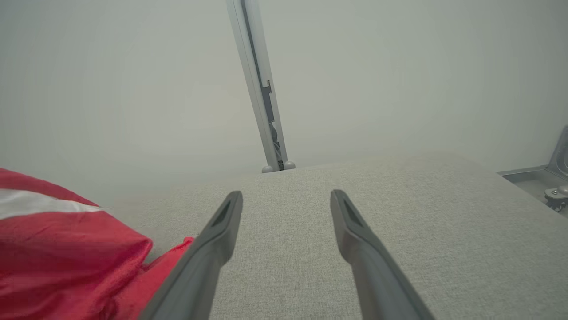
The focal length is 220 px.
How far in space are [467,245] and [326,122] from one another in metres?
0.52

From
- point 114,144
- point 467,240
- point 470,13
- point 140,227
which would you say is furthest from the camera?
point 114,144

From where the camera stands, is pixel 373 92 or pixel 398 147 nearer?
pixel 373 92

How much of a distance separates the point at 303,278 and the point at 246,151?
0.56 m

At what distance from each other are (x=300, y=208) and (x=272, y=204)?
0.151ft

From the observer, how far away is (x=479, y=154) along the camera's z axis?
716 millimetres

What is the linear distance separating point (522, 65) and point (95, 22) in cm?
117.4

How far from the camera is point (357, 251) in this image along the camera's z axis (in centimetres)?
7.4

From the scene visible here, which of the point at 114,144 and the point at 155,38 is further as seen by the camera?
the point at 114,144

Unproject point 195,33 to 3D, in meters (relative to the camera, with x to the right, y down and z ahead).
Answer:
(-0.230, -0.376, 0.559)

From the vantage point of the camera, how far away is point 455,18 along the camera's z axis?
537mm

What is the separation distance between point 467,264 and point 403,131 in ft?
1.90

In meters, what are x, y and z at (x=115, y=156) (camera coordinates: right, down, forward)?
(-0.558, -0.070, 0.712)

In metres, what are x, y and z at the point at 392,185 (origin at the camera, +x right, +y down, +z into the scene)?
(0.166, 0.012, 0.328)

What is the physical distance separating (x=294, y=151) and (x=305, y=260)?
20.87 inches

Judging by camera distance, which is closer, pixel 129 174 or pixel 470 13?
pixel 470 13

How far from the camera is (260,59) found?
0.60 metres

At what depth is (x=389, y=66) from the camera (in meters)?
0.60

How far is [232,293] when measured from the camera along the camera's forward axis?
8.35 inches

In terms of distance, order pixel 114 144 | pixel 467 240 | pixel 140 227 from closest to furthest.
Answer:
1. pixel 467 240
2. pixel 140 227
3. pixel 114 144

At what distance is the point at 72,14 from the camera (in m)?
0.53

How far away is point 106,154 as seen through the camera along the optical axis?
2.328 feet

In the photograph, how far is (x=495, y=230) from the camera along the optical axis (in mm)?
227
